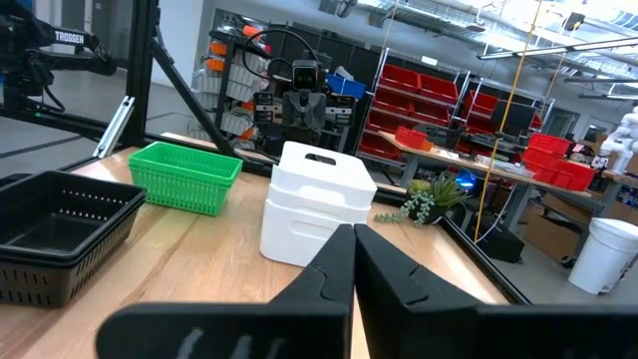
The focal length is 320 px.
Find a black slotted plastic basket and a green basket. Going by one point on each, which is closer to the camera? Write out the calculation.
Black slotted plastic basket: pixel (67, 212), depth ≈ 37.3 cm
Green basket: pixel (186, 176), depth ≈ 45.7 cm
Depths: 37.3 < 45.7
Closer to the camera: black slotted plastic basket
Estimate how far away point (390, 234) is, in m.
0.603
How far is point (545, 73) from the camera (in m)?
4.498
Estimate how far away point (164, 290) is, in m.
0.324
